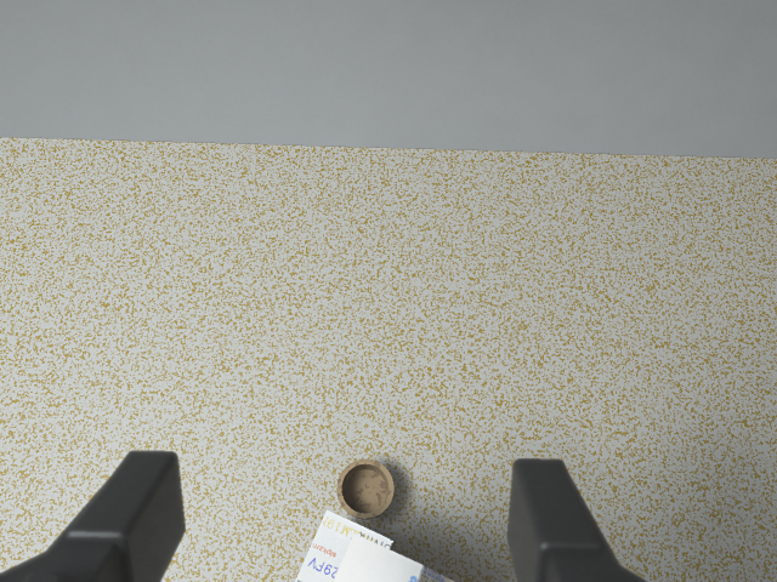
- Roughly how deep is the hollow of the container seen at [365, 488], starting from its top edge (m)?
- 0.020 metres
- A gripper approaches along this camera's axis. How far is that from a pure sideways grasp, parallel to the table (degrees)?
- 67 deg
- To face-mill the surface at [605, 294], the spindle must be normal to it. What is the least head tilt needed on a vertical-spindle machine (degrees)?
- 0 deg
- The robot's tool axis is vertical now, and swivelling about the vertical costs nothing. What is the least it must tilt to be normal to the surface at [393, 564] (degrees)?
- 20 deg
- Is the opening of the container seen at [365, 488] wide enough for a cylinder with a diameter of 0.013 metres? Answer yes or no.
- yes
